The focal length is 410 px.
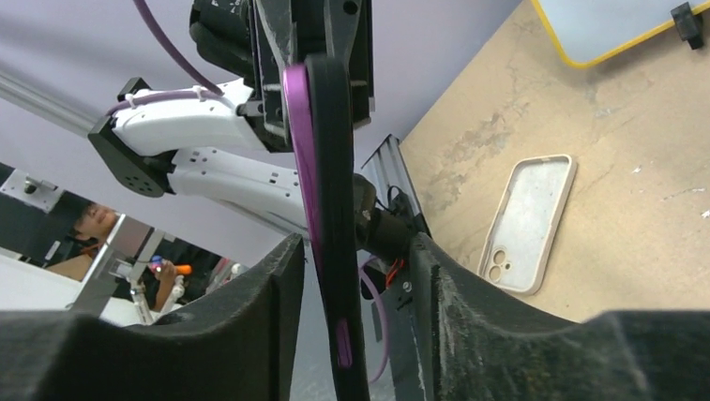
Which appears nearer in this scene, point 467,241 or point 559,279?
point 559,279

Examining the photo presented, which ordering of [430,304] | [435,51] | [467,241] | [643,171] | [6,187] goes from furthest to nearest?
[6,187]
[435,51]
[467,241]
[643,171]
[430,304]

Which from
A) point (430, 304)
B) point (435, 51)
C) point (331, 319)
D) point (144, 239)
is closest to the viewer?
point (430, 304)

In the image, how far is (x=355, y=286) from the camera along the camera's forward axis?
0.133 m

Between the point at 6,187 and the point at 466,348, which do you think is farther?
the point at 6,187

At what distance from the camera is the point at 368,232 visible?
534 mm

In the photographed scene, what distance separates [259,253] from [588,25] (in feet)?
3.108

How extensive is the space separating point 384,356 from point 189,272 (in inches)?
55.42

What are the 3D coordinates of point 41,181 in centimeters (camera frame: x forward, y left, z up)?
(108.4, 83.2, 5.1)

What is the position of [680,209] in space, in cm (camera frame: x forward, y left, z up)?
(30.6, -25.1, -0.7)

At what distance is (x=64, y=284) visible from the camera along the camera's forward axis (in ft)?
8.873

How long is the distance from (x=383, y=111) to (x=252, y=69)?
46.9 centimetres

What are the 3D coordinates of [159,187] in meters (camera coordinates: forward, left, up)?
(0.511, 0.243, 0.016)

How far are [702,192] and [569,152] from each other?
138mm

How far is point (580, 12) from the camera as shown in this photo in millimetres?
408

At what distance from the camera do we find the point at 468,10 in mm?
674

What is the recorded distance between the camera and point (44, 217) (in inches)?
42.90

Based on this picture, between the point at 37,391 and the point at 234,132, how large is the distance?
1.284 ft

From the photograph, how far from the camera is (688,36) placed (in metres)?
0.341

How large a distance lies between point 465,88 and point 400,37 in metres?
0.145

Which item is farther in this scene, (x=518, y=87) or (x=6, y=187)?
(x=6, y=187)

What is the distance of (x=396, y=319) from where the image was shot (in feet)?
1.723

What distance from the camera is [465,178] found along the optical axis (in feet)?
1.825
